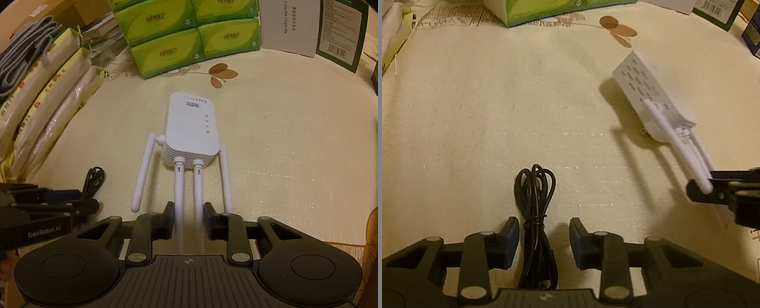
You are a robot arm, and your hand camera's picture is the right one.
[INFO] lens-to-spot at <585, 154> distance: 21.1 centimeters
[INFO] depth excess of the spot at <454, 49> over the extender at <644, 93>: 5.9 centimeters
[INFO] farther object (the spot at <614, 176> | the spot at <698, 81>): the spot at <698, 81>
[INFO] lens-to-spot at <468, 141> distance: 20.0 centimeters
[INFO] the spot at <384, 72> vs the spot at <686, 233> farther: the spot at <384, 72>
